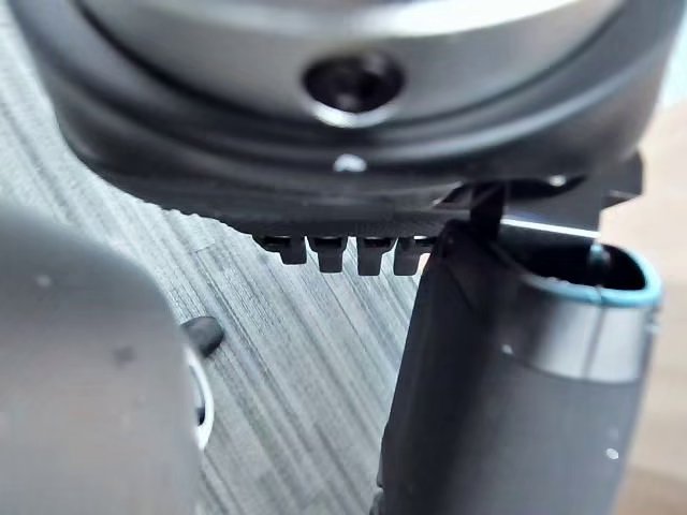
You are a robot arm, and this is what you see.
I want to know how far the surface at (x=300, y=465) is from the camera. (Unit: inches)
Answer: 23.8
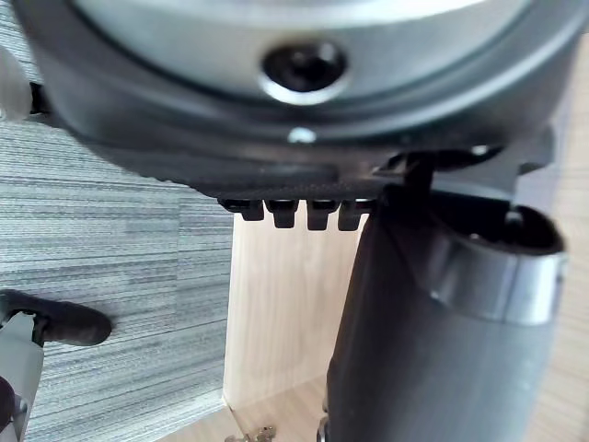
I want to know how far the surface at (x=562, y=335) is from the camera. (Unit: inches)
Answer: 19.4
